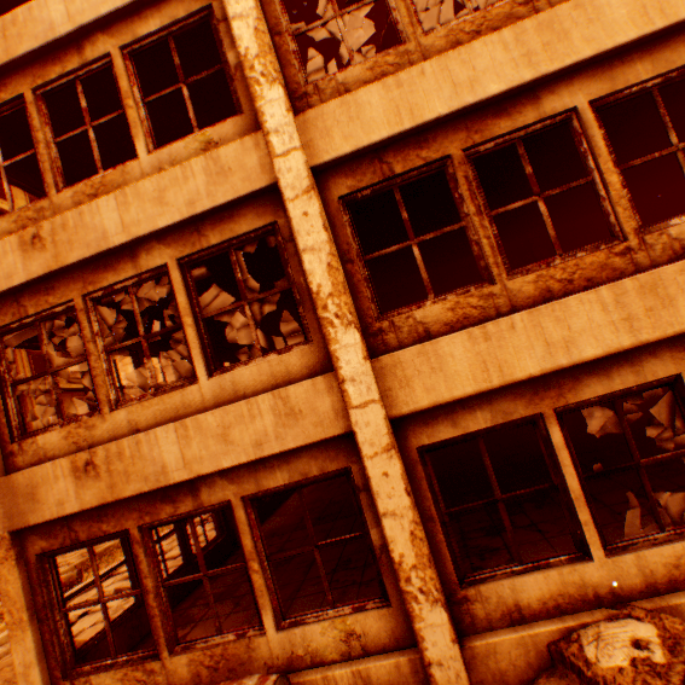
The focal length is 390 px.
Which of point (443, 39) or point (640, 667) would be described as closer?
point (640, 667)

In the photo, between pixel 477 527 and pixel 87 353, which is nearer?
pixel 87 353

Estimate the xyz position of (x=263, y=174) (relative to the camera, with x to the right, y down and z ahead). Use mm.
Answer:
(-921, -1973, 4664)

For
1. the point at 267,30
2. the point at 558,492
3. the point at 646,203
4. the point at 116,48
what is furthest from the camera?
the point at 646,203

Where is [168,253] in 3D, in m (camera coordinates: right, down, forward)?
(-2.18, -1.11, 4.95)

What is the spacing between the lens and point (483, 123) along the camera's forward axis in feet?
14.3

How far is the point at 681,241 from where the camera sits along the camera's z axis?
3901 millimetres

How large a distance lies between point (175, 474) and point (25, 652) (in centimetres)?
298

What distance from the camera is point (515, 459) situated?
31.2 feet

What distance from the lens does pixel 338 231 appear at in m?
4.57

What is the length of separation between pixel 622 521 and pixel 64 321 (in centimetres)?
920

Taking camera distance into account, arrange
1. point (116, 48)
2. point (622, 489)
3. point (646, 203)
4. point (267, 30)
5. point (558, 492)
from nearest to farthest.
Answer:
1. point (558, 492)
2. point (267, 30)
3. point (116, 48)
4. point (622, 489)
5. point (646, 203)

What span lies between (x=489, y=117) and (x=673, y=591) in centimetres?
525

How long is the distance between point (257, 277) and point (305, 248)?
3968mm

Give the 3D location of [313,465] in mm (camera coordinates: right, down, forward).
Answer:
(-328, 1417, 4385)

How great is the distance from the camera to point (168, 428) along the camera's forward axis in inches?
182

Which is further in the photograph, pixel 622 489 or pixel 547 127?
pixel 622 489

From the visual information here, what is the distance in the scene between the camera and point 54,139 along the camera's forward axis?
5.50 m

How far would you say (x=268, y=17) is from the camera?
196 inches

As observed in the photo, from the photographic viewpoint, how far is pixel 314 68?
14740 mm

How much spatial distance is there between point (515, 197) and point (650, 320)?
513 centimetres

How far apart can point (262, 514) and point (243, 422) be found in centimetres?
804

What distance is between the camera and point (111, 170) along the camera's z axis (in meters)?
5.26
